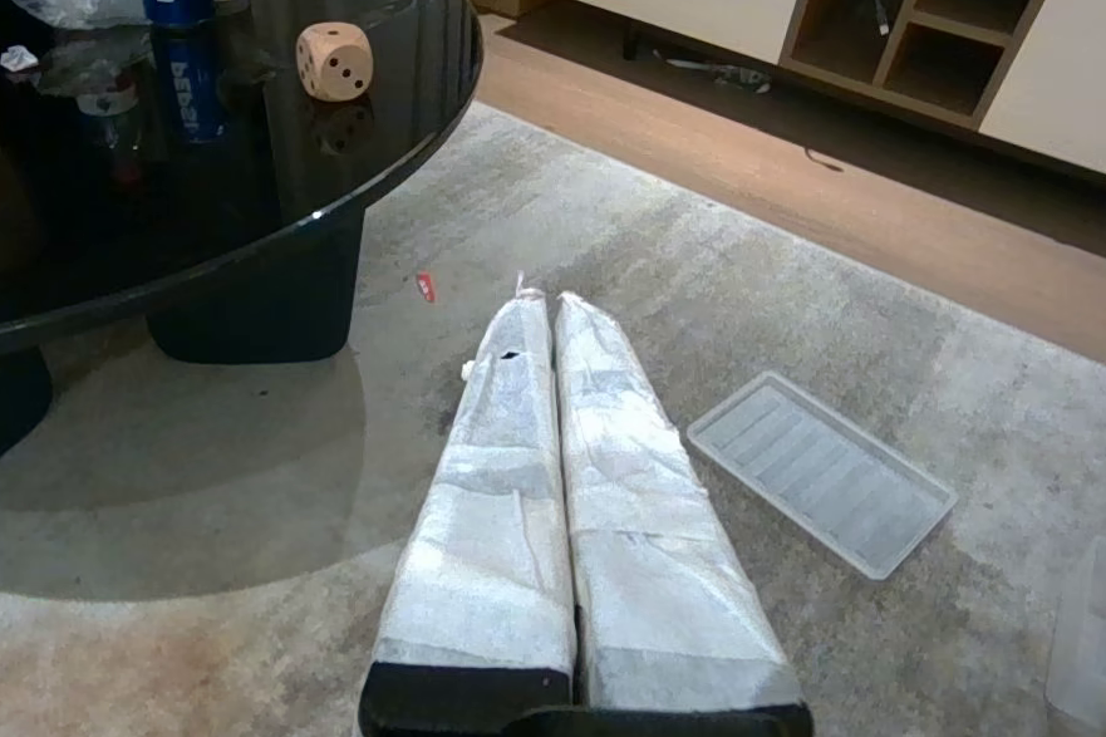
Question: How far away does the cream die at column 335, row 59 sit from the point where this was shot, in cm? Leave out the unit.
Answer: 63.1

Question: Width across the cream die at column 335, row 59, please. In cm, please. Leave out the unit.
Answer: 6.2

